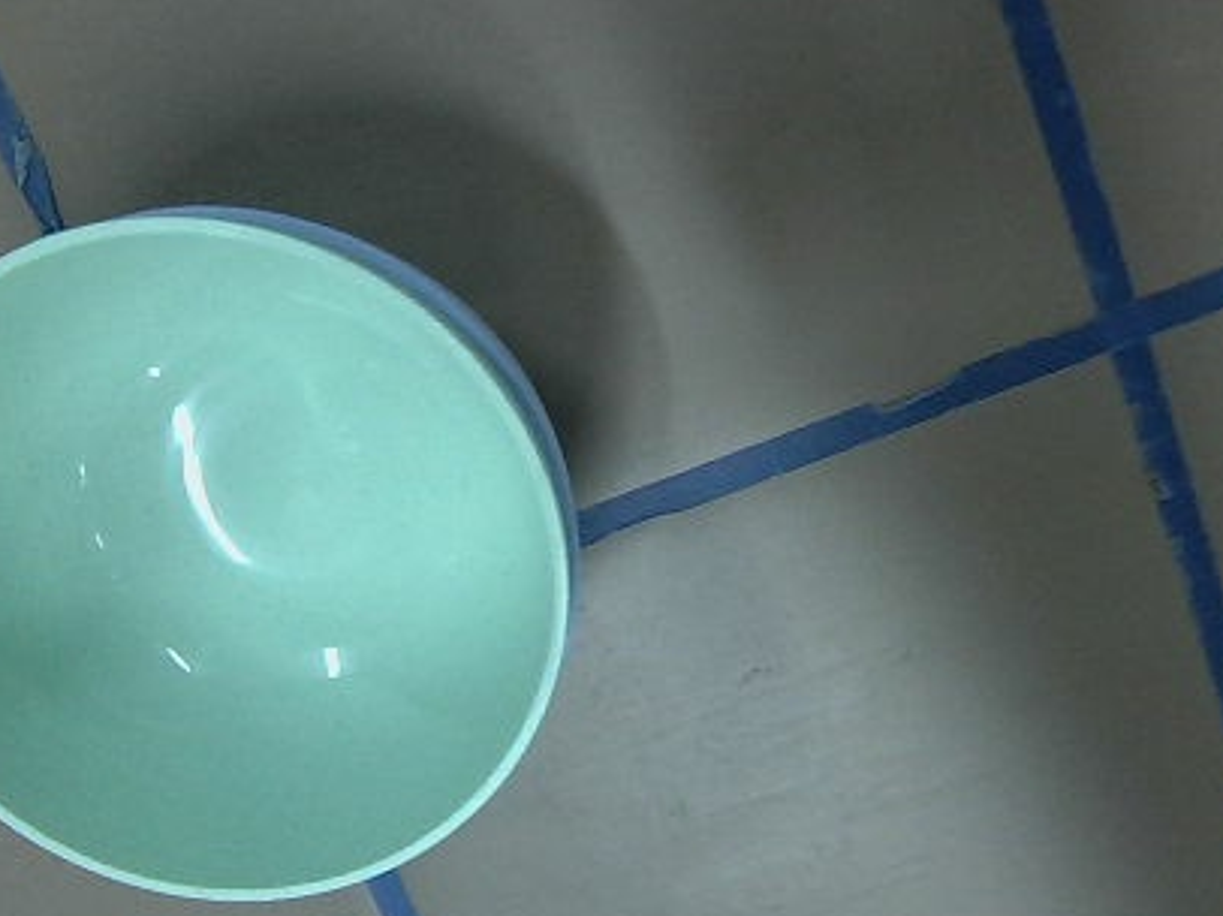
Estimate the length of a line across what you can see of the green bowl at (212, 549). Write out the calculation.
Actual size ≈ 15.1 cm
Edge pixels: (209, 209), (209, 899)
Apparent size = 899 - 209 = 690 px
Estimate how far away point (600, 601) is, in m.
0.374
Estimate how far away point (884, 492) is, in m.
0.363
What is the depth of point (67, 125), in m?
0.347
